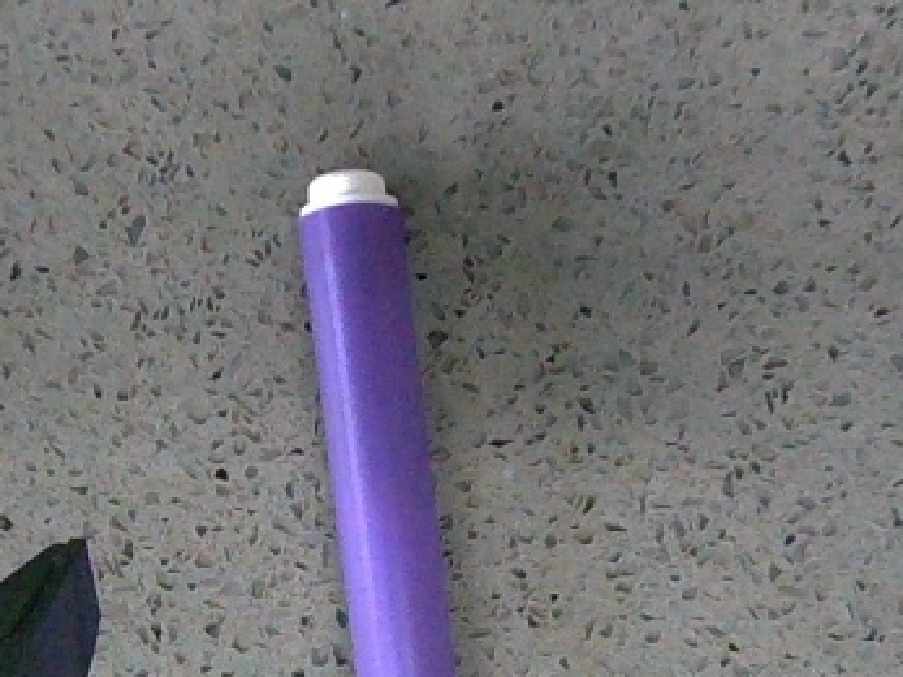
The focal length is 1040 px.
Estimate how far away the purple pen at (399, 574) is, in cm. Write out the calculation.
True size ≈ 1.5 cm
Edges: (345, 581), (443, 569)
Apparent size = √((443 - 345)² + (581 - 569)²) = 99 px
Depth = focal length × true size / apparent size = 1040 × 1.5 / 99 = 15.8 cm
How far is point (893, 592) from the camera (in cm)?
15.9
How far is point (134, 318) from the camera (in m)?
0.166
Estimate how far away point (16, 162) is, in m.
0.168
